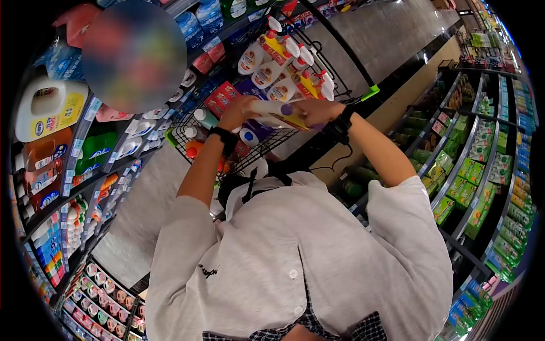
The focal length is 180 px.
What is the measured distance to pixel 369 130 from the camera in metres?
0.329

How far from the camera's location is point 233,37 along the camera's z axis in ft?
2.271

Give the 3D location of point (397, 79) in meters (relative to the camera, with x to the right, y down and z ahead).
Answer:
(1.497, -1.123, 1.568)

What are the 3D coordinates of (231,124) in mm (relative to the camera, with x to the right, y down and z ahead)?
(-125, -125, 460)

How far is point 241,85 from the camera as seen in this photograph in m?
0.817

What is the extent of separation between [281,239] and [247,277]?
0.239 ft

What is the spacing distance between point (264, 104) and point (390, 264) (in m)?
0.460

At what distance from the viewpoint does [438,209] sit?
713 mm

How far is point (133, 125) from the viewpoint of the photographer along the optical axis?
56.8 centimetres

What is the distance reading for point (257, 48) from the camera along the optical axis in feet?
1.875

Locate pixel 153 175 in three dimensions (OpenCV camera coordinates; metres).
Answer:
(-1.200, 0.049, 1.395)

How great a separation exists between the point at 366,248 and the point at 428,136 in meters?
1.754

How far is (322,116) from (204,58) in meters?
0.658

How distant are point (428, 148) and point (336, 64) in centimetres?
121.0

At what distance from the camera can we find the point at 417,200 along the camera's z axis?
22.6 centimetres

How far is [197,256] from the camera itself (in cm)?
22.9

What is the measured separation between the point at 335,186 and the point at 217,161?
143.8cm

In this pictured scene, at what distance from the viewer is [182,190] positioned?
36.5 centimetres
